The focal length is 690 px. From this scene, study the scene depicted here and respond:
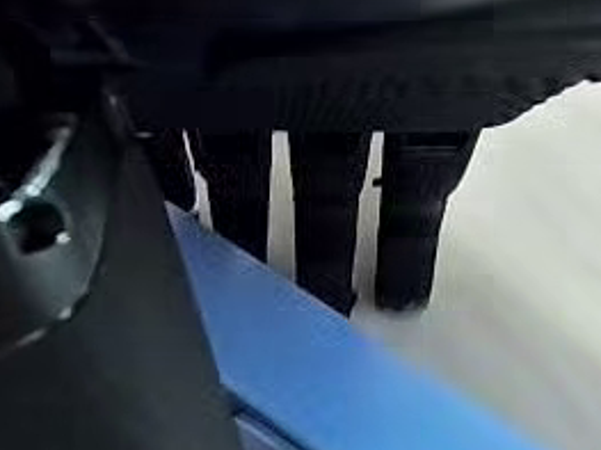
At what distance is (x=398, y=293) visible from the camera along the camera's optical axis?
0.531 ft

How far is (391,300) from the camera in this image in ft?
0.533

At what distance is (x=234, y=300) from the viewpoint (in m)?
0.102

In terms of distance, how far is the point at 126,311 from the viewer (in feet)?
0.192

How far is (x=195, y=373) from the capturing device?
6.7 cm

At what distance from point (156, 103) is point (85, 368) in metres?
0.026

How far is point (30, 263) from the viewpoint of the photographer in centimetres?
5.2

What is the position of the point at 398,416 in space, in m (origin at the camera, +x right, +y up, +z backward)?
(0.013, -0.026, -0.092)

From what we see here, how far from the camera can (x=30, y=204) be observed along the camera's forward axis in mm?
52

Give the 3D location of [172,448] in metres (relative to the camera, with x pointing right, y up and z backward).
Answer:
(-0.012, -0.021, -0.063)

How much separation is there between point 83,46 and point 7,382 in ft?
0.091

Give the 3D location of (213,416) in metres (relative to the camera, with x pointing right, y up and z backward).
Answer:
(-0.009, -0.020, -0.070)

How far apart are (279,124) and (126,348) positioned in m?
0.029

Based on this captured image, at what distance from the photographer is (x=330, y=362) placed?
0.319ft

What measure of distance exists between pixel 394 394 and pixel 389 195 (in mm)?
61

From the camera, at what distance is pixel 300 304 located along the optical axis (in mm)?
107
